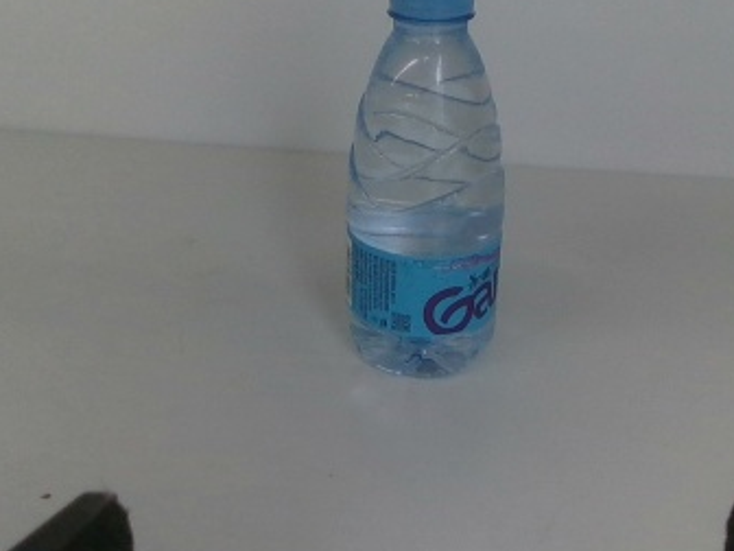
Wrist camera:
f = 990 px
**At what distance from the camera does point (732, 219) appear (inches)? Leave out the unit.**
22.4

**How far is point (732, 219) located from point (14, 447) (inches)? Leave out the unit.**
16.0

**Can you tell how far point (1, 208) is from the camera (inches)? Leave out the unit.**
22.3

